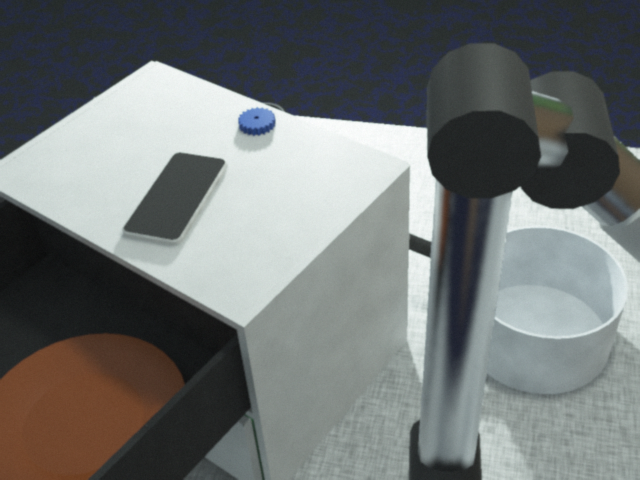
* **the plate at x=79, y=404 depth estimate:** 958 millimeters.
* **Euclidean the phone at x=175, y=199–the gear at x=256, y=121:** 159 millimeters.
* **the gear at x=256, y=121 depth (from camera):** 1061 millimeters.
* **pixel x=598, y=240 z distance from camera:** 1334 millimeters.
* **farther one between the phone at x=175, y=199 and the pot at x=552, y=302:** The pot.
